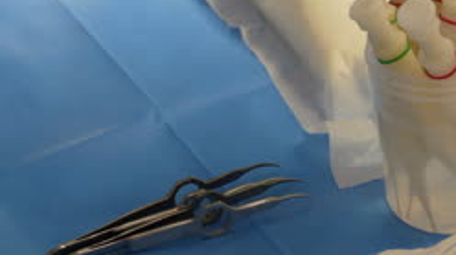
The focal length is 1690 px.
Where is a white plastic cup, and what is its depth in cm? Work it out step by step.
Location: (451, 145)
Endpoints: (445, 232), (455, 79)
Apparent size = sqrt((455 - 445)^2 + (232 - 79)^2) = 153 px
Real size: about 7.2 cm
Distance from the camera = focal length * real size / apparent size = 1690 * 7.2 / 153 = 79.5 cm
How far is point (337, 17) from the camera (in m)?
0.90
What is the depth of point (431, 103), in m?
0.77
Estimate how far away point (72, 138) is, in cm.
87.3
